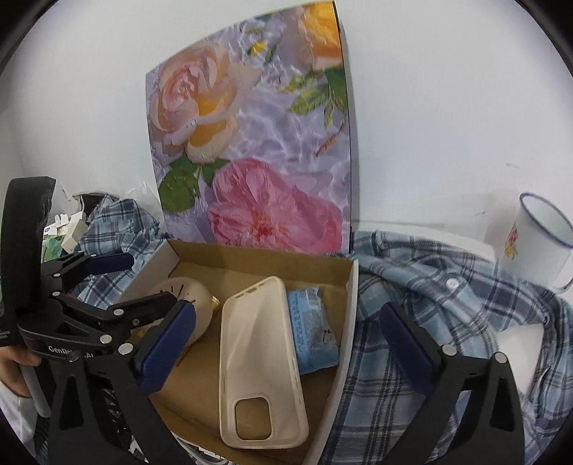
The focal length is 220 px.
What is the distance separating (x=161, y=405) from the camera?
13.5 cm

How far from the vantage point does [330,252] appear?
24.2cm

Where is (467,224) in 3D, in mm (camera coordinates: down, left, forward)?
(-22, -272, 245)

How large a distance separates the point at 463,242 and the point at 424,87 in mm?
209

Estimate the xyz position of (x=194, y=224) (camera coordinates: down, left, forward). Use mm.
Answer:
(-21, 134, 308)

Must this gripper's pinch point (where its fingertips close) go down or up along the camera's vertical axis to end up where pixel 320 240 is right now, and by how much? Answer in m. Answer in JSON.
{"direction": "up", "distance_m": 0.034}

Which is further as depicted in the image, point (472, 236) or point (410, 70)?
point (472, 236)

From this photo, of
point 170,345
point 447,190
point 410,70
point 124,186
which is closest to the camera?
point 170,345

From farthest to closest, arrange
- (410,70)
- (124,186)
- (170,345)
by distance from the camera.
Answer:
1. (124,186)
2. (410,70)
3. (170,345)

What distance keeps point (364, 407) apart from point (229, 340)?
130 millimetres

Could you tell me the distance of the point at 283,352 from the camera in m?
0.147

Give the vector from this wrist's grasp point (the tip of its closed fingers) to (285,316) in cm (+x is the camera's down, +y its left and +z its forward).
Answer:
(2.4, 0.1, 3.5)

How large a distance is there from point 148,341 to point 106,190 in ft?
2.022

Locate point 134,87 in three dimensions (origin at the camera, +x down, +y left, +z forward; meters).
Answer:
(-0.269, 0.268, 0.252)

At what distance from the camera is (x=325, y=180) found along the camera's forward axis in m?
0.210

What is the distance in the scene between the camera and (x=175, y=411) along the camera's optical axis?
132 mm

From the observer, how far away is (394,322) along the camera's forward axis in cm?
8.9

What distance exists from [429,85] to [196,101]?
279mm

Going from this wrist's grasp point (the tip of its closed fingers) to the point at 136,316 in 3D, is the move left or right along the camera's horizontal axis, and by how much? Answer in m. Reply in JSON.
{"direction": "left", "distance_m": 0.093}

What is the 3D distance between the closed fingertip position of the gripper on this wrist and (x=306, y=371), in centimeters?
6.5

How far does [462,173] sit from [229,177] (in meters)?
0.301

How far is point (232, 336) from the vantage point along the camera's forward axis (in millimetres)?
182

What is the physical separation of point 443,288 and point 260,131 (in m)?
0.230

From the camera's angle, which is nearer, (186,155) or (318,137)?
(318,137)

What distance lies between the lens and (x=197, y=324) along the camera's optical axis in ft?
0.559

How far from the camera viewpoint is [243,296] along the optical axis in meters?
0.208

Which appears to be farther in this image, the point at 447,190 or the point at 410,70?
the point at 447,190
